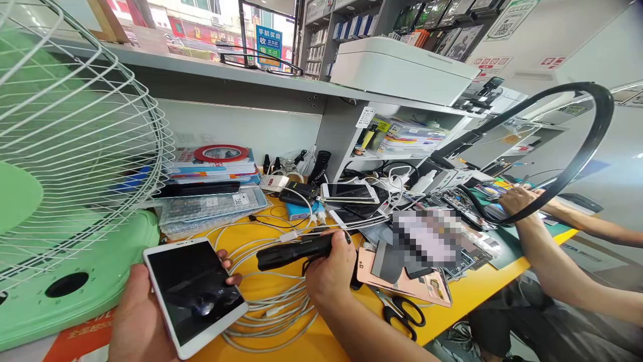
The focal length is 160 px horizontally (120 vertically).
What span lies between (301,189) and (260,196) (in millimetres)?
106

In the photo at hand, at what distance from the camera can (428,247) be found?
0.36 metres

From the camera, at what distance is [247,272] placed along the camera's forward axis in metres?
0.27

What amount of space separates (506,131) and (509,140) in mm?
331

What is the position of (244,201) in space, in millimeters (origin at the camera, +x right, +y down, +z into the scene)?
(-173, 63, 374)

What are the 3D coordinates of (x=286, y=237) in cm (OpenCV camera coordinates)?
(-6.9, 15.7, 33.6)

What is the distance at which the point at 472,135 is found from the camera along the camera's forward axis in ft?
1.65

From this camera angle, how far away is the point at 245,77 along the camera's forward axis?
0.21m

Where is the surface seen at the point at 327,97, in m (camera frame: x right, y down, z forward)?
(0.023, -0.294, 0.428)

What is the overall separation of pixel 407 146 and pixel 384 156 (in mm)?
71

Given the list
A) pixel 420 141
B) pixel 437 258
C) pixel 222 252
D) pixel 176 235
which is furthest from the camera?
pixel 420 141

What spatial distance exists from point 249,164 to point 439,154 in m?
0.64

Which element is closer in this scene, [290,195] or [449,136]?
[290,195]

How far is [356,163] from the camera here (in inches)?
22.93

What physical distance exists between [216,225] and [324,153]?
12.83 inches

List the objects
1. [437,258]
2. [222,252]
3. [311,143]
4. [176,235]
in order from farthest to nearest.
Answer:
[311,143] > [437,258] > [176,235] > [222,252]

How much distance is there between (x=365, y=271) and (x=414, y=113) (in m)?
0.56

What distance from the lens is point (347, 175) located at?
0.61 metres

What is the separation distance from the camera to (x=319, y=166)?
1.450ft

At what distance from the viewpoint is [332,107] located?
429mm

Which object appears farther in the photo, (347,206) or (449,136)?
(449,136)

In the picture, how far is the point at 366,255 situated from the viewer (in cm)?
30.8
